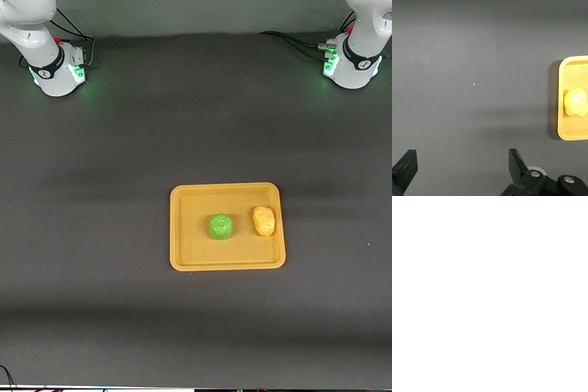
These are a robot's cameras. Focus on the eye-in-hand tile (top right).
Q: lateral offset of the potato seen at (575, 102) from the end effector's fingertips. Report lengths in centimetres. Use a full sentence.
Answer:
The side offset from the fingertips to the potato seen at (575, 102) works out to 31.1 cm right.
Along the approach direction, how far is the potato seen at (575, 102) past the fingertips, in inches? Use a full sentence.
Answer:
The fingertips would come level with the potato seen at (575, 102) after a forward move of 11.9 in.
